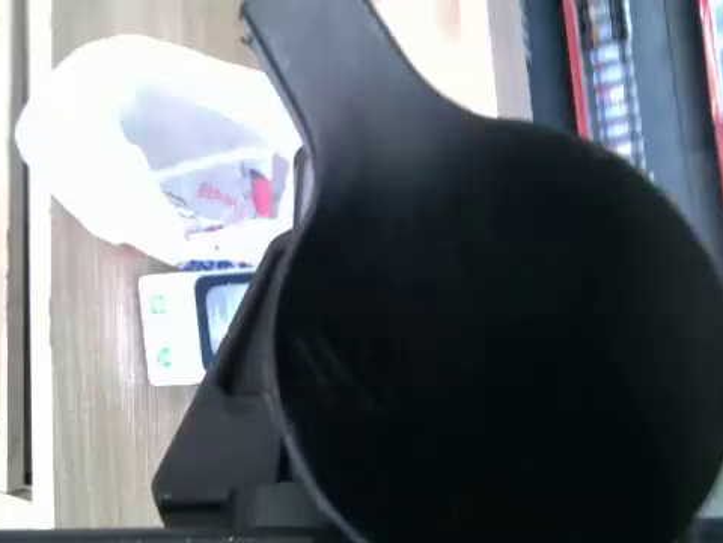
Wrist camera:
Prompt: depth of the small white scanner at (183, 325)
[cm]
Response: 40.2

Prompt: Checking: how far is pixel (86, 459) from my camera right now in cm?
Response: 36.7

Prompt: Pixel (143, 285) vs pixel (82, 76): is the first one farther from the camera? Reply YES or NO.
Response: YES.

Prompt: does pixel (8, 486) exceed 60 centimeters in distance from the camera
Reply YES or NO.
Response: NO.

